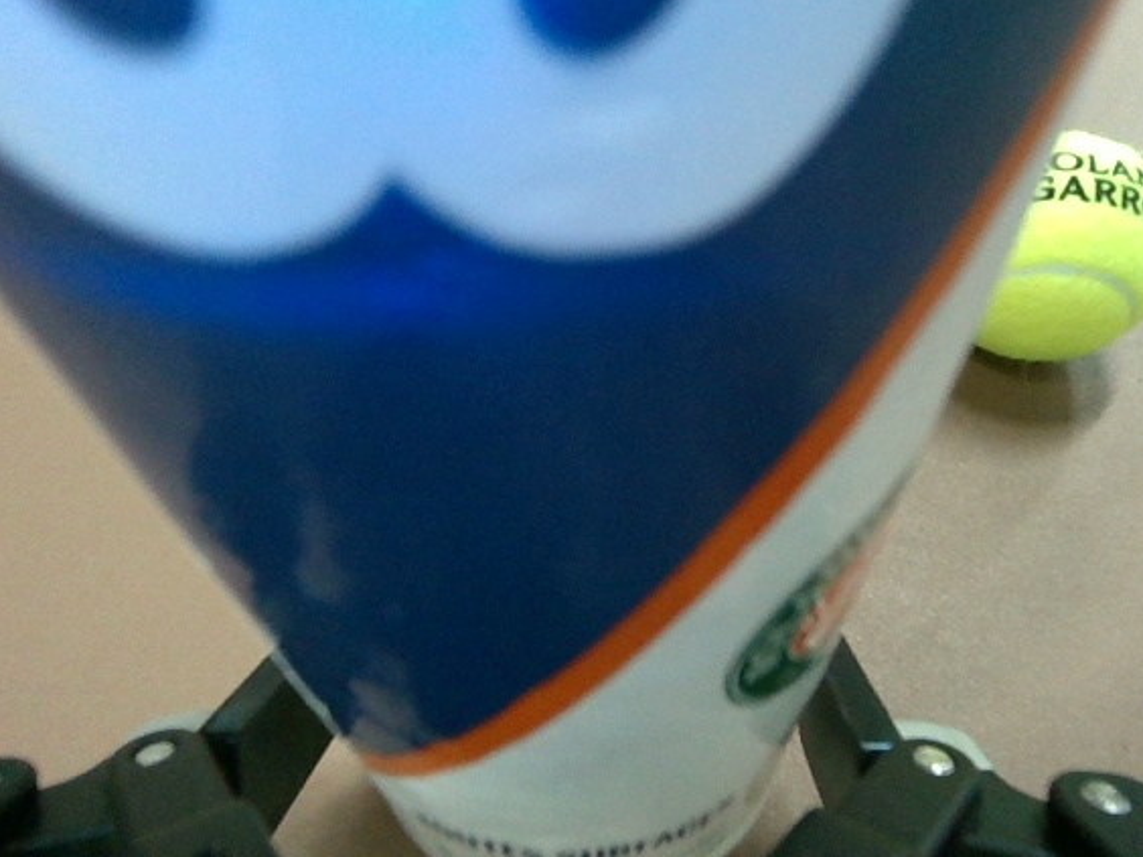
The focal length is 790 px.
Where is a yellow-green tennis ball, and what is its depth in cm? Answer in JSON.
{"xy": [1097, 250], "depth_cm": 20.4}
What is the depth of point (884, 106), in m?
0.060
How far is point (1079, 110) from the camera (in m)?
0.357
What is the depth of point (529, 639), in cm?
7.8
